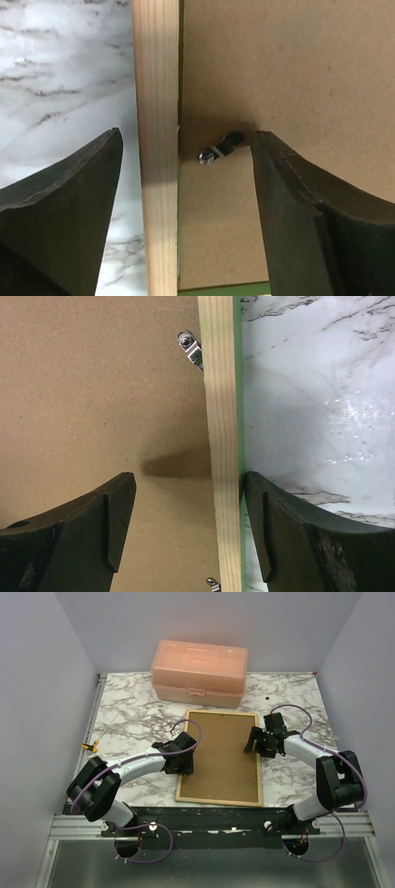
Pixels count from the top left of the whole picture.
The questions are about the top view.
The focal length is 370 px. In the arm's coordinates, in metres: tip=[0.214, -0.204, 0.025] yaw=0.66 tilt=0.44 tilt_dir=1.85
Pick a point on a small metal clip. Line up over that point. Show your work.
Small metal clip: at (219, 148)
Spot straight below the gripper: (186, 127)
Error right in the image ~ 0.014 m
Error up in the image ~ -0.012 m
Image right, in the arm's axes = (cos(yaw), sin(yaw)) = (cos(0.66), sin(0.66)) = (0.790, 0.613)
Image up, in the arm's axes = (-sin(yaw), cos(yaw)) = (-0.613, 0.790)
Move = error right * image right + error up * image up = 0.014 * (0.790, 0.613) + (-0.012) * (-0.613, 0.790) = (0.018, -0.001) m
Target = tip + move = (0.214, -0.204) + (0.018, -0.001) = (0.232, -0.205) m
Length of the move = sqrt(0.018**2 + (-0.001)**2) = 0.018 m
Lined up before the move (within 0.02 m)? 0.018 < 0.02, so yes
